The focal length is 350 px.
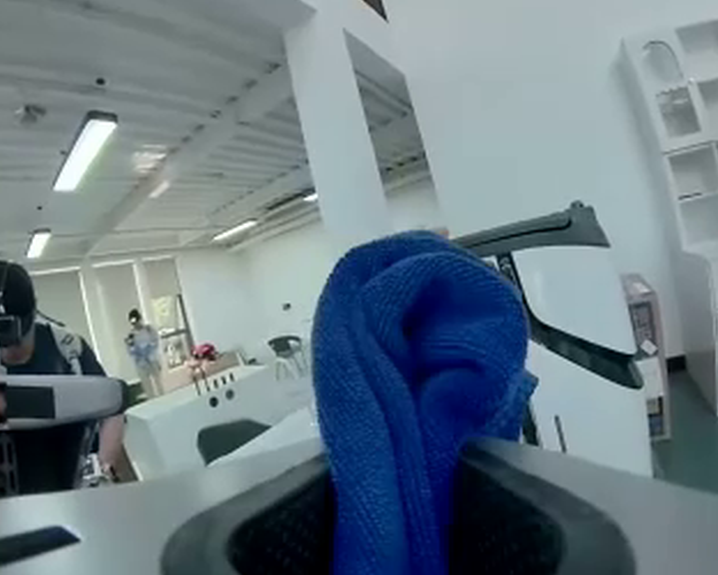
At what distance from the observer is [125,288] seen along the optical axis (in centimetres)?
508.0

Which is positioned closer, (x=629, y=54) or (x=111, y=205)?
(x=629, y=54)

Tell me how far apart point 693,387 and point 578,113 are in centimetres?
168.3

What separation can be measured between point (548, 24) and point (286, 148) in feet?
9.289

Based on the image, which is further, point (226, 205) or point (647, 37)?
point (226, 205)

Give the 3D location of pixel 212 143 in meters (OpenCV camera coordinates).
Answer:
(-1.243, -1.175, 2.701)

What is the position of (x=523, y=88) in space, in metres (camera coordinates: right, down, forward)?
(0.970, -1.201, 1.749)

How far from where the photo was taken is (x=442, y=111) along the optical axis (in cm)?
207.9

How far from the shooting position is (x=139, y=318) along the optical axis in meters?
4.899

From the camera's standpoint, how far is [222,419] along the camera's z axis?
3.361 metres

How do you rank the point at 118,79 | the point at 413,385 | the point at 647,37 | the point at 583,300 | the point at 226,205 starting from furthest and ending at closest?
the point at 226,205
the point at 118,79
the point at 647,37
the point at 583,300
the point at 413,385

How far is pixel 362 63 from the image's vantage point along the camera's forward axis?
77.86 inches

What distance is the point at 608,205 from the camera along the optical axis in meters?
1.619

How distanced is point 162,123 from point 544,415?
10.422 ft

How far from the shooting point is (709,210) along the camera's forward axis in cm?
119.6

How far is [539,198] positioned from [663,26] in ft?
3.966

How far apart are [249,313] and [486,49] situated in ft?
16.424

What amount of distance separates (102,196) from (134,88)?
206.8 centimetres

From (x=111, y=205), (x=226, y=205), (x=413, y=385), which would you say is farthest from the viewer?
(x=226, y=205)

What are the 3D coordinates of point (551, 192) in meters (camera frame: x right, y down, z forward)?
(1.115, -0.554, 1.790)

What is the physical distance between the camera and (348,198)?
1.498 metres

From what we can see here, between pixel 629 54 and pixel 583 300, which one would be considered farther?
pixel 629 54

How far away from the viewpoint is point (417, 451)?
0.274ft
